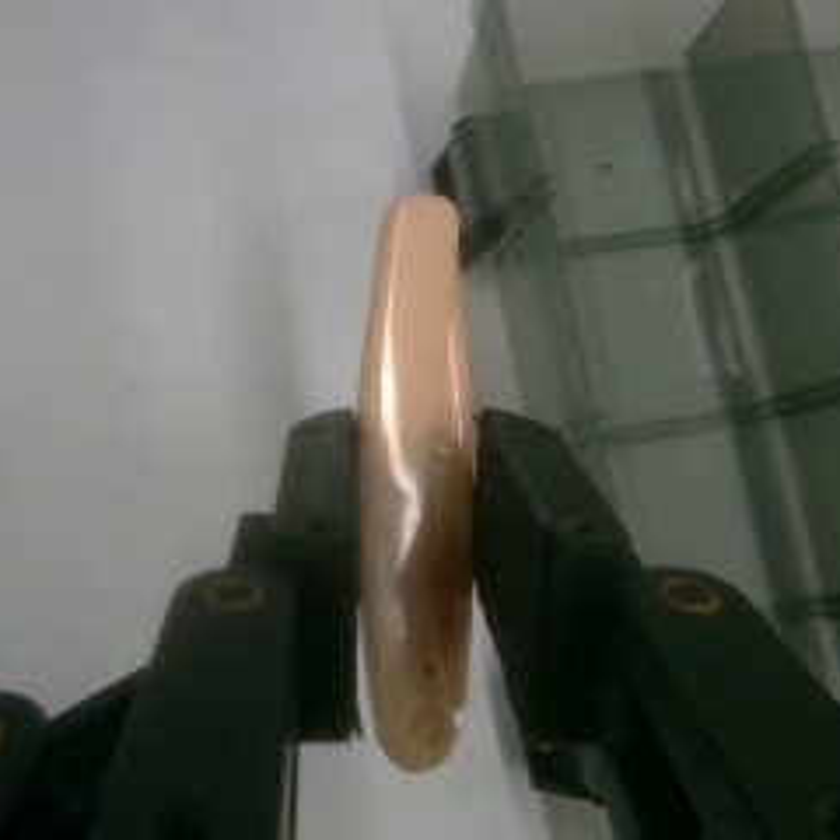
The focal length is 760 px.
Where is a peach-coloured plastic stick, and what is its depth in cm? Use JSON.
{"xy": [414, 428], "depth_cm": 8.9}
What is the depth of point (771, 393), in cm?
18.3
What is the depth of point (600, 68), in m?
0.195
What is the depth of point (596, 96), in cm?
19.4
